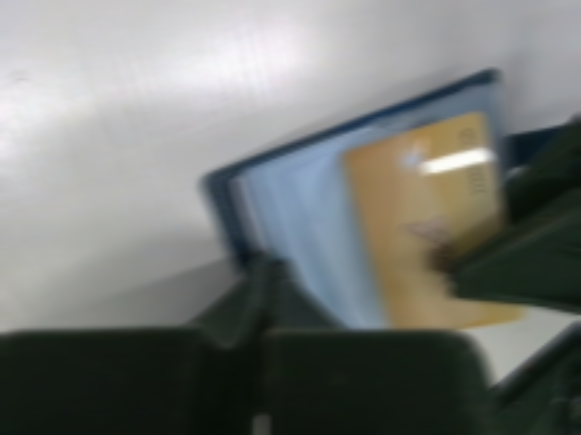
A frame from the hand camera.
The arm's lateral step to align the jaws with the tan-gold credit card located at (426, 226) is 6 cm to the right.
